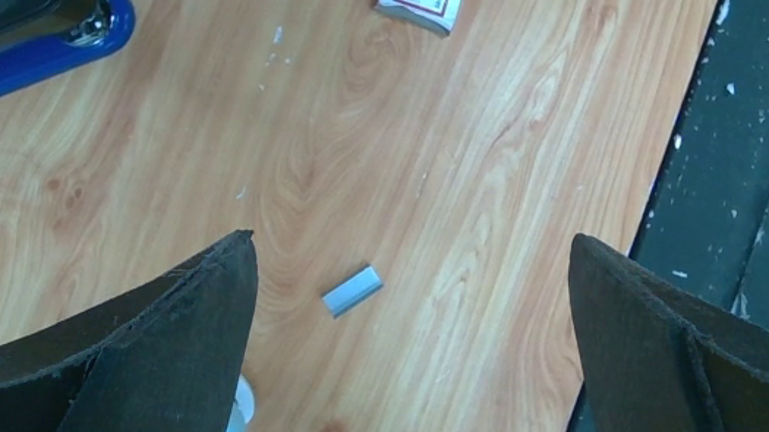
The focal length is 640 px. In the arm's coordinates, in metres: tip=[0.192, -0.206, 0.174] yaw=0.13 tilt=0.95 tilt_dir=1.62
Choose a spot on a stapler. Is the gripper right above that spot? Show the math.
Stapler: at (19, 19)
Going straight down, the gripper lands at: (371, 227)
Offset right in the image ~ -0.139 m
Offset up in the image ~ 0.080 m
Image right, in the arm's axes = (cos(yaw), sin(yaw)) = (cos(0.13), sin(0.13)) = (0.992, 0.130)
Image up, in the arm's axes = (-sin(yaw), cos(yaw)) = (-0.130, 0.992)
Move = offset right * image right + offset up * image up = -0.139 * (0.992, 0.130) + 0.080 * (-0.130, 0.992) = (-0.148, 0.061) m
Goal = tip + move = (0.192, -0.206) + (-0.148, 0.061) = (0.044, -0.145) m
Length of the move = sqrt((-0.148)**2 + 0.061**2) = 0.160 m
Lined up (within 0.02 m)? 0.160 >= 0.02, so no
